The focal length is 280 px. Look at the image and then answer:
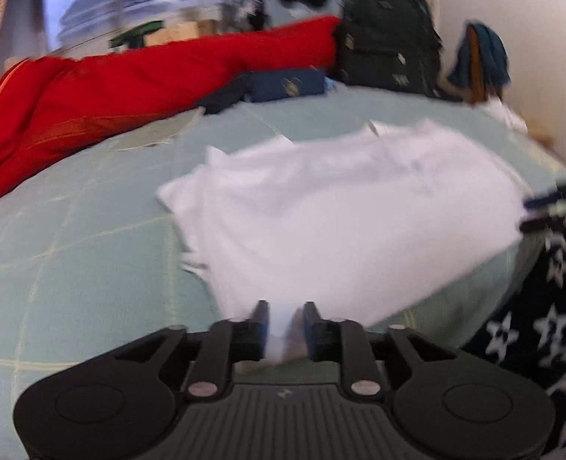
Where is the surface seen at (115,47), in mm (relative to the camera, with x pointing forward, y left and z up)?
(1399, 1199, 1333)

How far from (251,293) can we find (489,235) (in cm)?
22.5

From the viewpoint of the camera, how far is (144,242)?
23.9 cm

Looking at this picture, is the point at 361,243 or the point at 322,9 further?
the point at 322,9

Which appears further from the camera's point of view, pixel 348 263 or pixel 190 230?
pixel 190 230

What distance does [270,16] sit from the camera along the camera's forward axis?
1486 mm

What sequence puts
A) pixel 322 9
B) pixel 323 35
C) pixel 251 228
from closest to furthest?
pixel 251 228 < pixel 323 35 < pixel 322 9

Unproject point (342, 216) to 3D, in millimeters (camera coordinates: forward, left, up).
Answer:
(220, -48, 11)

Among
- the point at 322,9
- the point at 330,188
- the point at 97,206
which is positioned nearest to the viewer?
the point at 330,188

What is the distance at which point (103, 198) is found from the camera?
324 millimetres

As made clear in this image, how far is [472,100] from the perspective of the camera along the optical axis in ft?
3.551

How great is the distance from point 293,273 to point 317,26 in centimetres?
99.2

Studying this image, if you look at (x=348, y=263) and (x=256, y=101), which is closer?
(x=348, y=263)

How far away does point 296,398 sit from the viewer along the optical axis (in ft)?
0.187

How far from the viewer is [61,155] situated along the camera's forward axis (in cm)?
50.0

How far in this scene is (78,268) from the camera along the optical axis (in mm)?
216

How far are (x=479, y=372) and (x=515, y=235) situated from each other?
25.0 cm

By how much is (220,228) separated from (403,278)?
144mm

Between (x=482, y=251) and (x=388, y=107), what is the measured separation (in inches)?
18.77

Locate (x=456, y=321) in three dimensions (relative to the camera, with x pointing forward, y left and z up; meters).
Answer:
(0.180, -0.138, -0.071)

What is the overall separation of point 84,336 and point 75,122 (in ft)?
1.943

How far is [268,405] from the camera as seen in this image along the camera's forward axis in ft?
0.180

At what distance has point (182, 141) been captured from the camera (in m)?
0.463
